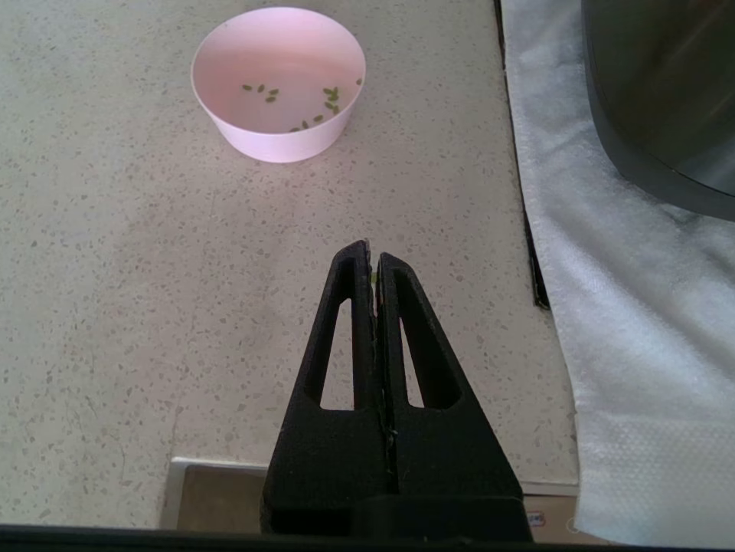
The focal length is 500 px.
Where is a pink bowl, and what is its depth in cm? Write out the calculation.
Position in the image: (278, 81)
Edges: (201, 43), (349, 117)
Apparent size = √((349 − 201)² + (117 − 43)²) = 165 px
Real size ≈ 11.9 cm
Depth = focal length × real size / apparent size = 500 × 11.9 / 165 = 36.1 cm
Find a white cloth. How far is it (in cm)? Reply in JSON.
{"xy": [654, 323], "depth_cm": 30.5}
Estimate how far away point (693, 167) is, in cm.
27.1
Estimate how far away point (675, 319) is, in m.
0.309
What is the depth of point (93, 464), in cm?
28.0
